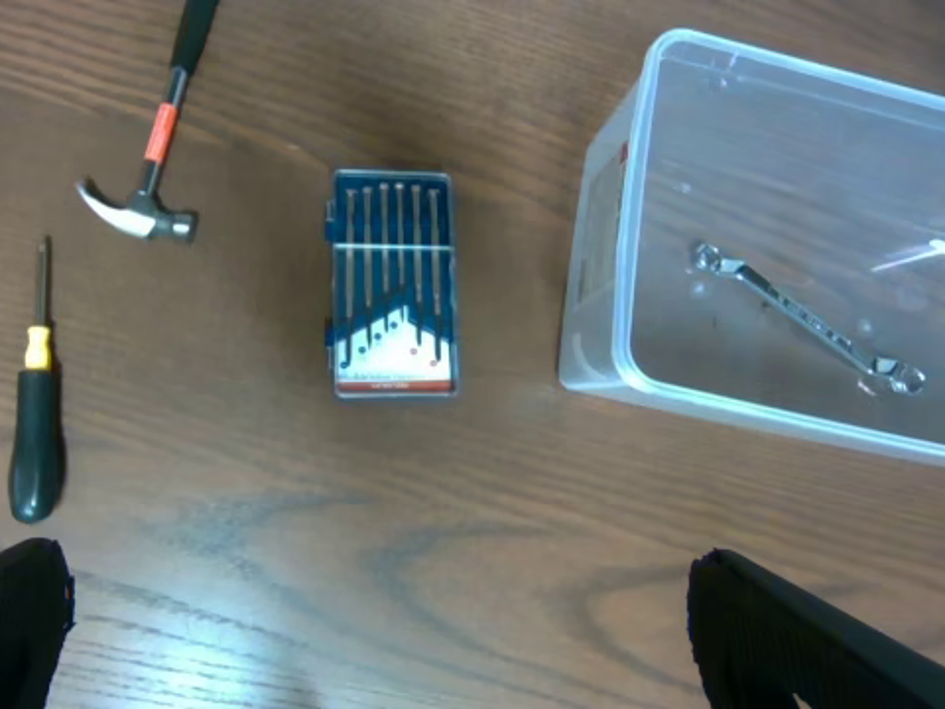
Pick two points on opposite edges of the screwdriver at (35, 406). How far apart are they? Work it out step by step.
True size ≈ 13.2 cm
Opposite edges: (35, 272), (35, 520)
Size in pixels = 520 − 272 = 248 px
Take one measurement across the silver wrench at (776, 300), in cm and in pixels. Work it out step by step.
True size ≈ 17.5 cm
Opposite edges: (695, 250), (920, 389)
Size in pixels = √((920 − 695)² + (389 − 250)²) = 264 px
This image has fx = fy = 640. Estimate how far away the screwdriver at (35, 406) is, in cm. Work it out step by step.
Distance from the camera = focal length × true size ÷ size in pixels = 640 × 13.2 ÷ 248 = 34.1 cm
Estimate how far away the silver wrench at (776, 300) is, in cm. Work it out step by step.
Distance from the camera = focal length × true size ÷ size in pixels = 640 × 17.5 ÷ 264 = 42.4 cm
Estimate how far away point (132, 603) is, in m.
0.327
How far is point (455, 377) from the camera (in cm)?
36.4
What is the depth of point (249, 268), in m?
0.364
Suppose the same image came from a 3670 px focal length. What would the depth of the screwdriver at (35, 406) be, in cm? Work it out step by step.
Distance from the camera = focal length × true size ÷ size in pixels = 3670 × 13.2 ÷ 248 = 195.3 cm
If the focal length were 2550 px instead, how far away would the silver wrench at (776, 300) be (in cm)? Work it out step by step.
Distance from the camera = focal length × true size ÷ size in pixels = 2550 × 17.5 ÷ 264 = 169.0 cm
